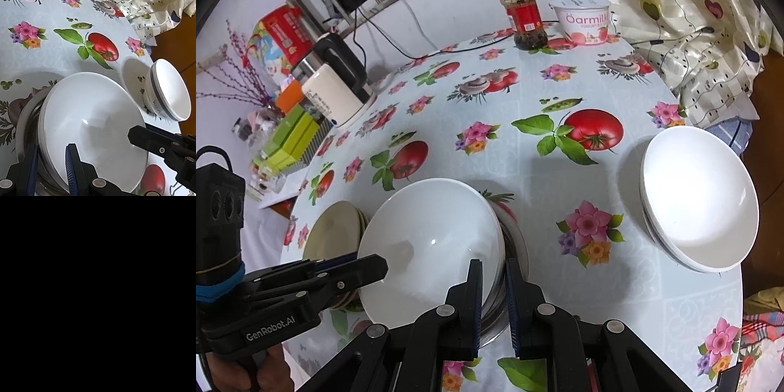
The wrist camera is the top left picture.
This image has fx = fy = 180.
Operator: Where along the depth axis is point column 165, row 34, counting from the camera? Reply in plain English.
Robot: About 99.3 centimetres.
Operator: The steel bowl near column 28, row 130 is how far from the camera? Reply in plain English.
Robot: Maybe 13.9 centimetres.
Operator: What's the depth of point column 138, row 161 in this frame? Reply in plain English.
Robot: That's 16.6 centimetres.
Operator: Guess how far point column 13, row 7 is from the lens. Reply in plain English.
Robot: It's 24.4 centimetres away.
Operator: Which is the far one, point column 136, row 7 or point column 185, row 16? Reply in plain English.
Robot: Point column 185, row 16 lies farther out.
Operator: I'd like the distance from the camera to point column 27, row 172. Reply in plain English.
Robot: 7.8 centimetres or so.
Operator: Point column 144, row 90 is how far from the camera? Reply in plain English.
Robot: I'd estimate 30.8 centimetres.
